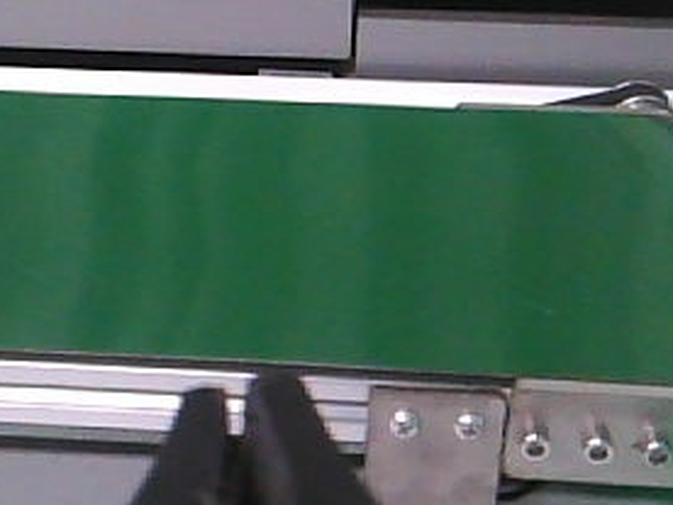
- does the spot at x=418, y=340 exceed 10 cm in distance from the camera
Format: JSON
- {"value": true}
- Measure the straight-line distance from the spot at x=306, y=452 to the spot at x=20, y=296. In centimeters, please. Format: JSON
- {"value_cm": 23.4}
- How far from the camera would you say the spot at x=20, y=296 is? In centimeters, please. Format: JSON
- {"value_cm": 31.9}
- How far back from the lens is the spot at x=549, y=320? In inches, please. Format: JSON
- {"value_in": 12.5}
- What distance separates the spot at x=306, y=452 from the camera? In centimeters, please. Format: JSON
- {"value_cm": 9.9}
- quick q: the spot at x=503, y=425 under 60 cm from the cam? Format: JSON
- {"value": true}
